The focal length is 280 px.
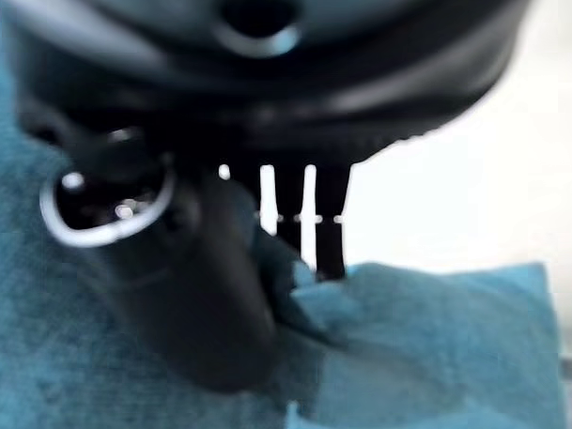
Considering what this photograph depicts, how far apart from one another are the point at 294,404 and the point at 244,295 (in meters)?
0.044

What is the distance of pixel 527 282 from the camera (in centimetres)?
11.2

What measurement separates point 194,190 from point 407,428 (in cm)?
10.1

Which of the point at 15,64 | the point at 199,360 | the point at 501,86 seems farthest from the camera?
the point at 501,86

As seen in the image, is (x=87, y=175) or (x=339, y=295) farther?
(x=339, y=295)

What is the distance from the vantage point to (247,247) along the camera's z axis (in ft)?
0.268

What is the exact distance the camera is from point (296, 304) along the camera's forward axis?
91 millimetres

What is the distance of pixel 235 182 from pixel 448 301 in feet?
0.296

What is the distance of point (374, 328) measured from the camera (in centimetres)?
9.6

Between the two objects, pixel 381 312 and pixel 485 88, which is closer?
pixel 485 88

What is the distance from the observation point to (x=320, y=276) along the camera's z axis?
0.104m

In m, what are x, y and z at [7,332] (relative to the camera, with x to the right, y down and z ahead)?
(-0.067, 0.028, 0.066)

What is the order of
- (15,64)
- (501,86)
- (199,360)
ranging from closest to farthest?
1. (15,64)
2. (199,360)
3. (501,86)

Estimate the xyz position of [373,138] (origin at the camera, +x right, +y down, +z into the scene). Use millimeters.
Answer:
(20, -17, 66)

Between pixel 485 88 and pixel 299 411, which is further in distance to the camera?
pixel 299 411

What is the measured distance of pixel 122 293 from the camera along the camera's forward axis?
0.216ft

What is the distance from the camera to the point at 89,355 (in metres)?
0.073

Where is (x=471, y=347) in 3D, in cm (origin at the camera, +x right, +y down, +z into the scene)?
(6.7, 4.8, 10.0)

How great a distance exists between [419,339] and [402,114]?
0.261 feet

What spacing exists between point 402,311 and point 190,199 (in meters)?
0.082

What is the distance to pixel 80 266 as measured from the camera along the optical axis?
0.063 metres

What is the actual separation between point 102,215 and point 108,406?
5.0 centimetres

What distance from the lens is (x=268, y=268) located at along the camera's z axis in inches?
3.56
